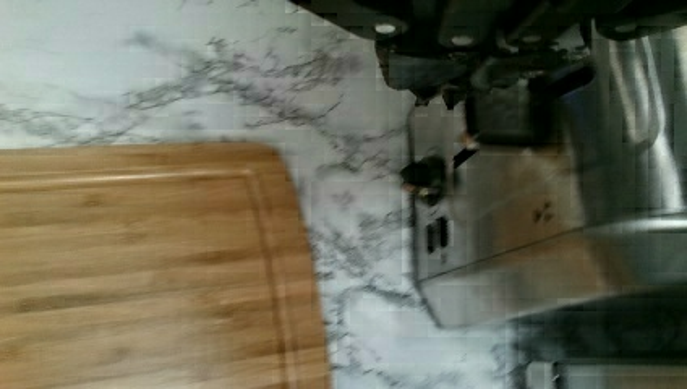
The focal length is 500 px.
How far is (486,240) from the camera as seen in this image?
22.6cm

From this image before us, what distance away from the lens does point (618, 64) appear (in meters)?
0.18

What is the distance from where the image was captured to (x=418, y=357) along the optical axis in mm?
305

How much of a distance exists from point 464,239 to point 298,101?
155 millimetres

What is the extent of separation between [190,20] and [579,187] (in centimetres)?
27.1

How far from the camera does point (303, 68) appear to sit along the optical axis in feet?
1.14

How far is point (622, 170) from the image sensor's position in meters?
0.17

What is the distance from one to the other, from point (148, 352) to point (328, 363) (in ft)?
0.30

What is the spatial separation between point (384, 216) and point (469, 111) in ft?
0.50

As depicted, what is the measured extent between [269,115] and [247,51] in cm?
5.0

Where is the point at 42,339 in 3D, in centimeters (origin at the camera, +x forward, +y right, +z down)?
(24.4, -15.0, 7.3)

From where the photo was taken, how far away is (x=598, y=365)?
23.8 centimetres

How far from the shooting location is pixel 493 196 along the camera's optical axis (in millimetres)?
224

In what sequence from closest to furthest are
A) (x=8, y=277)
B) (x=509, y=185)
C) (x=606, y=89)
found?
(x=606, y=89)
(x=509, y=185)
(x=8, y=277)

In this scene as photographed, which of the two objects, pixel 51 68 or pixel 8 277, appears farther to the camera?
pixel 51 68

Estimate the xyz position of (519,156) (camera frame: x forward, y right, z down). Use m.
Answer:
(0.206, 0.069, -0.014)

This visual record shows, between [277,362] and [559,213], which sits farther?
[277,362]

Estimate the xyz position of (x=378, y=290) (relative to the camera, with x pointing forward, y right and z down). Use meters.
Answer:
(0.312, 0.017, 0.063)

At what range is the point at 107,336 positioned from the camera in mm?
251

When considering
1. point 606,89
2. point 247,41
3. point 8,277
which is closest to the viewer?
point 606,89

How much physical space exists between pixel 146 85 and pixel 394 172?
6.66 inches

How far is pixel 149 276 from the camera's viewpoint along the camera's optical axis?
0.868 feet

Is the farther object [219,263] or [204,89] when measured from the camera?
[204,89]
